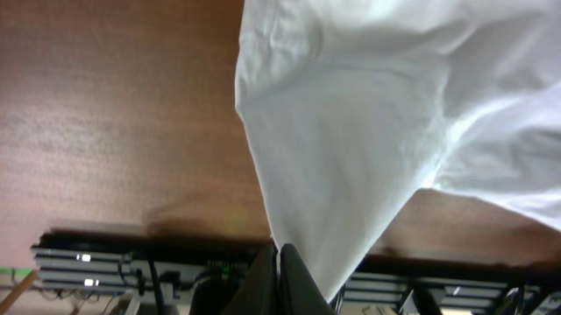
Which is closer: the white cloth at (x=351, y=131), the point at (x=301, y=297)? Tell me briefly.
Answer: Looks like the point at (x=301, y=297).
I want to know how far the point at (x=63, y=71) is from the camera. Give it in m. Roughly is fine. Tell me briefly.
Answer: Close to 0.22 metres.
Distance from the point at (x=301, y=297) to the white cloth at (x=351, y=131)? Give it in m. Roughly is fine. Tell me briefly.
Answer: That's roughly 0.20 metres.
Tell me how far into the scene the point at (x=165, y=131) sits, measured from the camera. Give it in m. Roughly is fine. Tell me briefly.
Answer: That's 0.25 metres.
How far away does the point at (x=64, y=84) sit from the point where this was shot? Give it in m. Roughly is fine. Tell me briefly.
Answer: Depth: 0.23 metres.
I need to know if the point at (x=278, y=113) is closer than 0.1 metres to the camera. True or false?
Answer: false
